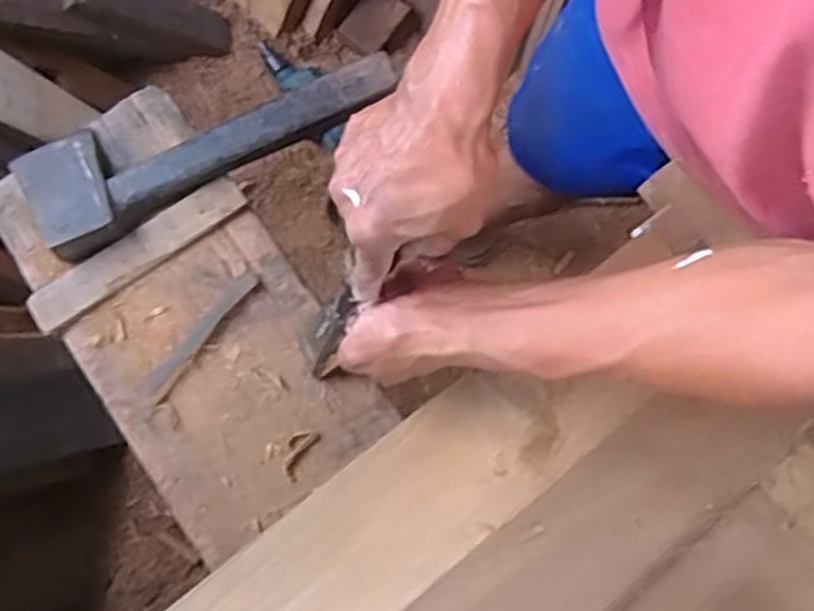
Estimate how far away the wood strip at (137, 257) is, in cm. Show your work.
Edge pixels: (35, 321), (237, 186)
True span ≈ 20.5 cm
Span in the image = sqrt((237 - 35)^2 + (321 - 186)^2) = 243 px
Focal length ≈ 800 px
Depth = focal length * true span / span in the image = 800 * 20.5 / 243 = 67.5 cm
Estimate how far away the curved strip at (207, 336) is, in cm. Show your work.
Edge pixels: (254, 273), (147, 401)
True span ≈ 13.8 cm
Span in the image = sqrt((254 - 147)^2 + (401 - 273)^2) = 167 px
Depth = focal length * true span / span in the image = 800 * 13.8 / 167 = 66.1 cm
